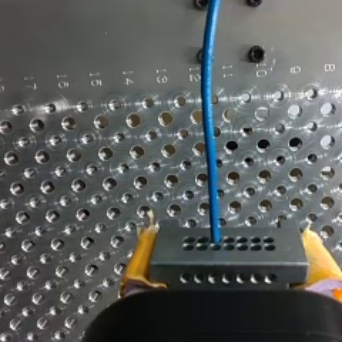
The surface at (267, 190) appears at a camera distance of 10.7 inches.
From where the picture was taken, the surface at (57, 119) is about 10.9 inches away.
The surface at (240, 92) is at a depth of 10.2 inches.
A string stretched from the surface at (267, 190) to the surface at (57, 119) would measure 5.5 inches.
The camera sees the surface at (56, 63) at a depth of 10.6 inches.
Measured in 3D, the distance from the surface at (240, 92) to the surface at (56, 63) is 4.4 inches.
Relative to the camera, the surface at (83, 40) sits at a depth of 10.4 inches.
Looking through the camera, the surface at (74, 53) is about 10.5 inches away.
